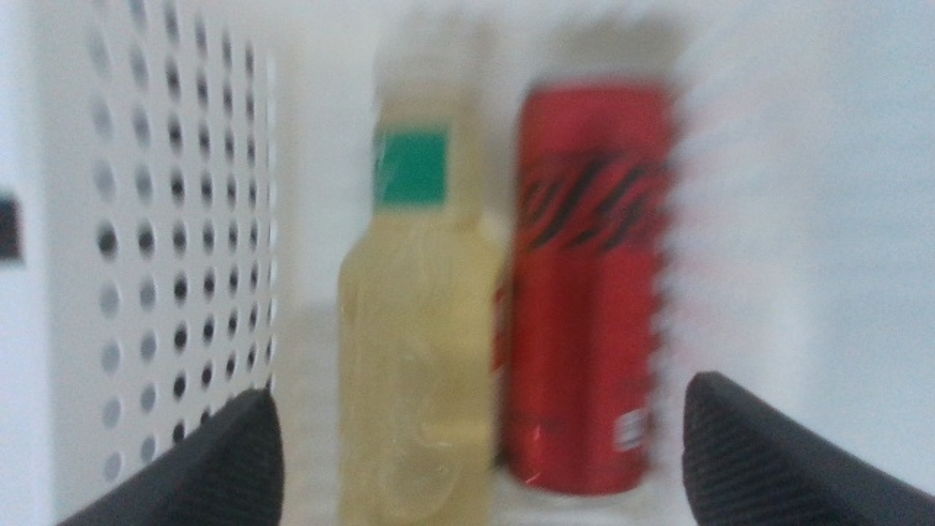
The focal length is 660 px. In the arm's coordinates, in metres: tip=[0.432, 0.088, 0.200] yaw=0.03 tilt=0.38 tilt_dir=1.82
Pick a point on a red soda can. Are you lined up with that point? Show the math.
Red soda can: pixel (585, 294)
Going straight down, the gripper lands at: (511, 351)
Error right in the picture ≈ 0.026 m
Error up in the picture ≈ 0.021 m
Picture right, in the arm's axes = (cos(yaw), sin(yaw)) = (cos(0.03), sin(0.03)) = (1.000, 0.030)
Picture up, in the arm's axes = (-sin(yaw), cos(yaw)) = (-0.030, 1.000)
Move = error right × picture right + error up × picture up = 0.026 × (1.000, 0.030) + 0.021 × (-0.030, 1.000) = (0.025, 0.022) m
New position = tip + move = (0.432, 0.088) + (0.025, 0.022) = (0.457, 0.110) m
Distance to move = √(0.025² + 0.022²) = 0.033 m
Lined up (within 0.02 m)? 0.033 ≥ 0.02, so no
